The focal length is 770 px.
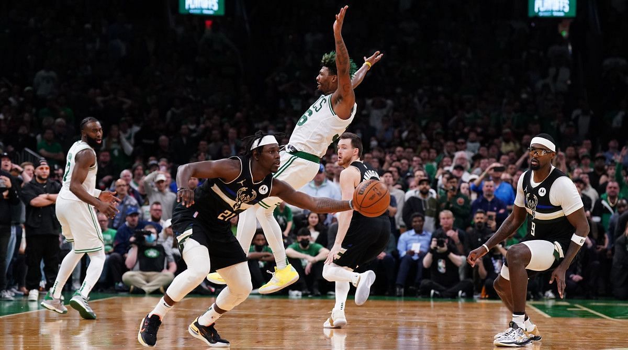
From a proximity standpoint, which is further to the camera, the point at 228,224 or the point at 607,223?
the point at 607,223

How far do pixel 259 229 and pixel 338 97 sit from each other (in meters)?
6.17

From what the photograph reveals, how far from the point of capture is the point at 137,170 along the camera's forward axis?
51.1 feet

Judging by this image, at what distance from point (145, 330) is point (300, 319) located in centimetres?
298

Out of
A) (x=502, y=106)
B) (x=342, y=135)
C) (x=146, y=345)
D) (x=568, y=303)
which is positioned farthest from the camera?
(x=502, y=106)

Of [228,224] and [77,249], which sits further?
[77,249]

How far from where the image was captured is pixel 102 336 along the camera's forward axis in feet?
25.5

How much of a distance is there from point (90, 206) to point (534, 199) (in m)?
5.43

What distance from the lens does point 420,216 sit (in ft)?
46.0

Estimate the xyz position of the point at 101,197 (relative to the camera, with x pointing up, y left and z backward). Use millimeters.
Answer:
(-252, 2382, -8656)

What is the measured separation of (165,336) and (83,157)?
260 cm

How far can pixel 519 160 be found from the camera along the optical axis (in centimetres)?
1591

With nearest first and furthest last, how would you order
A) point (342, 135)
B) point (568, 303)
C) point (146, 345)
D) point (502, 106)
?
point (146, 345), point (342, 135), point (568, 303), point (502, 106)

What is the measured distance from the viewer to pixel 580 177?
1441 centimetres

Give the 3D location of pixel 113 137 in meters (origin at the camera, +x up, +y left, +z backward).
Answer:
(0.82, 4.42, -17.03)

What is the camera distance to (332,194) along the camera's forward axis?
14.8 m

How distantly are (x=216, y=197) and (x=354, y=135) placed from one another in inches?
101

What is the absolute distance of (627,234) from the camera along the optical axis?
13.6 meters

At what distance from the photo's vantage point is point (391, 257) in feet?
46.4

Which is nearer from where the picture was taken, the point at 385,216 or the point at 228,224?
the point at 228,224

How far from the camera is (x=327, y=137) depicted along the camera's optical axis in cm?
853

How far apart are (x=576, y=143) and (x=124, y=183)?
9.82 m

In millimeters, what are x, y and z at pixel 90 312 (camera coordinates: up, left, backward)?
(-1645, 2677, -9273)
